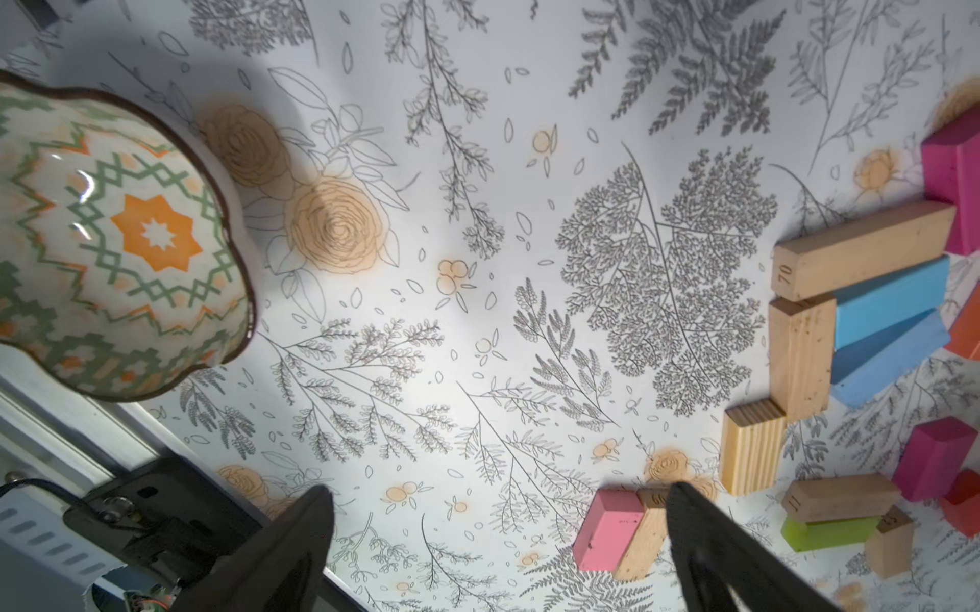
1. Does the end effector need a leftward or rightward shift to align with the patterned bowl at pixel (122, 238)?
Left.
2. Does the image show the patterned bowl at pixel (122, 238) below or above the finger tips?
Above.
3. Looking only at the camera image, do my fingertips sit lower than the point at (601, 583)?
No.
